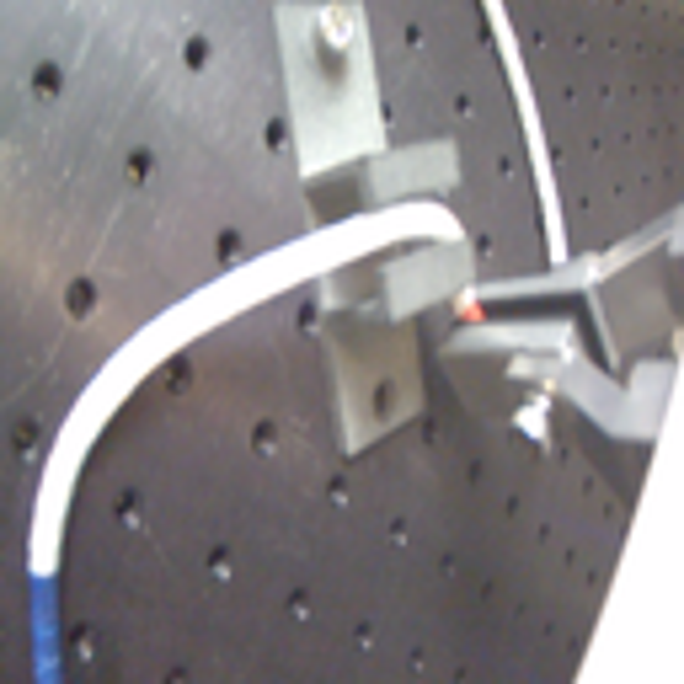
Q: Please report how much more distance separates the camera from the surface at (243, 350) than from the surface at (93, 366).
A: Looks like 2.1 cm.
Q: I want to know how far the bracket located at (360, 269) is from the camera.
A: 14.4 cm, roughly.
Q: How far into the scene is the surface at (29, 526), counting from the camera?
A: About 9.9 cm from the camera.
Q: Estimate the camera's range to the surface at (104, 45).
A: It's 10.6 cm away.
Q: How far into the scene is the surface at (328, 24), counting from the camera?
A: The camera is 13.1 cm from the surface at (328, 24).
